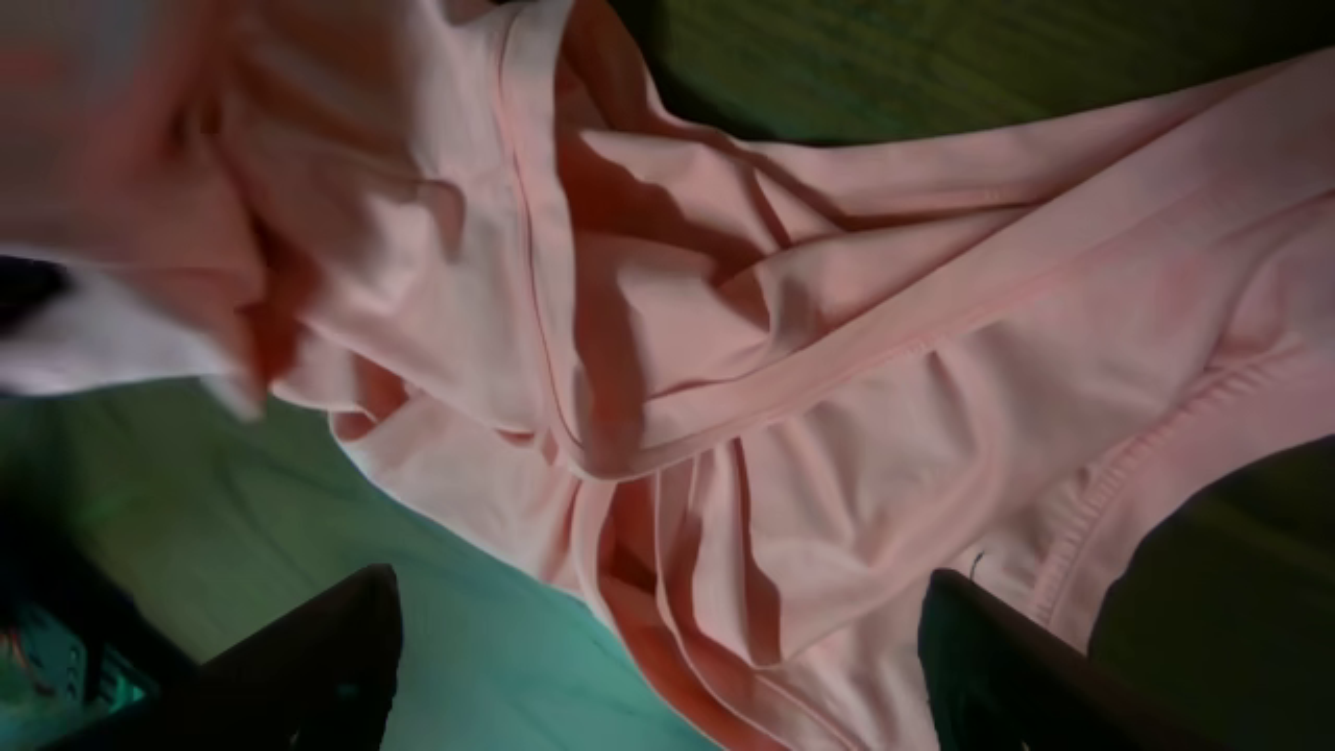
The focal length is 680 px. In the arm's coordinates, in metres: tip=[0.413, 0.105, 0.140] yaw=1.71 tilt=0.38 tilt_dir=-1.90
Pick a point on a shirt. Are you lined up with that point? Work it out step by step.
Shirt: pixel (837, 418)
Going straight down, the gripper lands at: (800, 387)
Error right in the picture ≈ 0.010 m
Error up in the picture ≈ -0.014 m
Picture right, in the arm's axes = (cos(yaw), sin(yaw)) = (cos(1.71), sin(1.71)) = (-0.139, 0.990)
Picture up, in the arm's axes = (-sin(yaw), cos(yaw)) = (-0.990, -0.139)
Move = error right × picture right + error up × picture up = 0.010 × (-0.139, 0.990) + (-0.014) × (-0.990, -0.139) = (0.012, 0.012) m
Goal = tip + move = (0.413, 0.105) + (0.012, 0.012) = (0.425, 0.117) m
Length of the move = √(0.012² + 0.012²) = 0.017 m
Lined up (within 0.02 m)? 0.017 < 0.02, so yes
